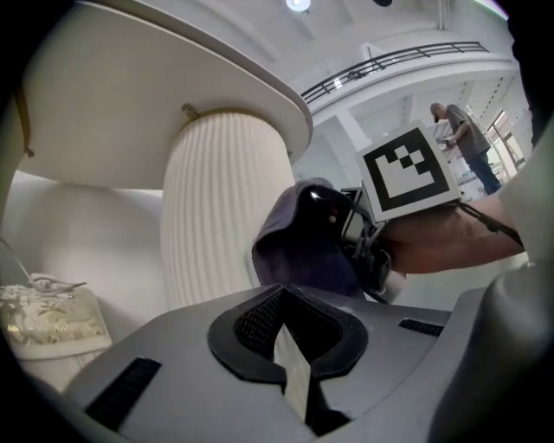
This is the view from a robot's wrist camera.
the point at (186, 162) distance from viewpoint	15.8 cm
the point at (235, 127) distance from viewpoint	17.3 cm
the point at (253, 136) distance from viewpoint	18.5 cm
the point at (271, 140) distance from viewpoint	20.9 cm
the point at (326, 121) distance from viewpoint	186.1 cm
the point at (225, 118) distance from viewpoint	17.1 cm
